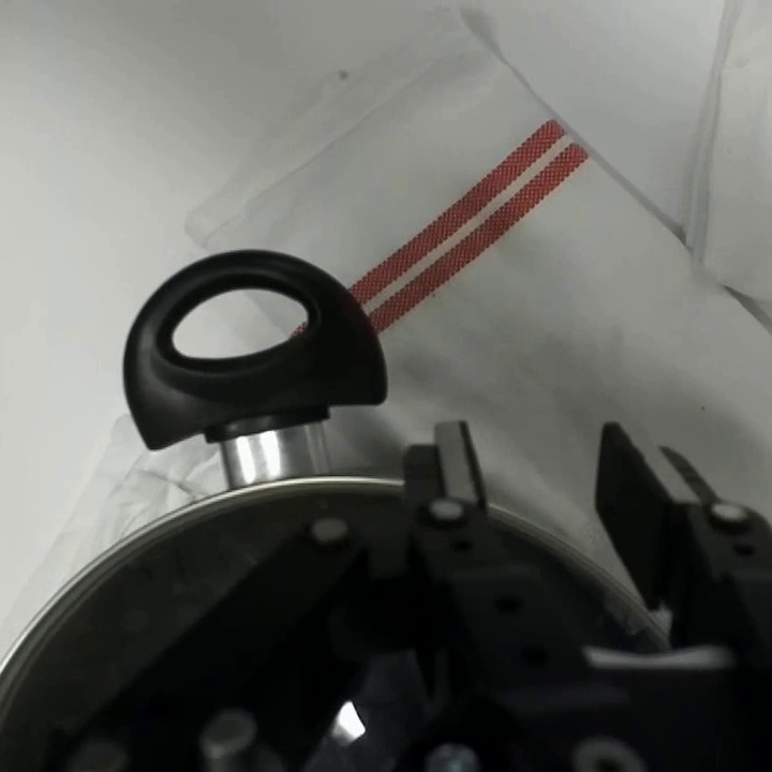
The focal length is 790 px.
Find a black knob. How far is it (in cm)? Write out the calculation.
Position in the image: (231, 398)
Edge pixels: (123, 367), (366, 317)
Apparent span = √((366 − 123)² + (367 − 317)²) = 248 px
True span ≈ 7.7 cm
Depth = focal length × true span / apparent span = 790 × 7.7 / 248 = 24.5 cm
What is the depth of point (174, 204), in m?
0.365
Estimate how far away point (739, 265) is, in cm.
33.7
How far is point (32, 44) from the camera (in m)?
0.374
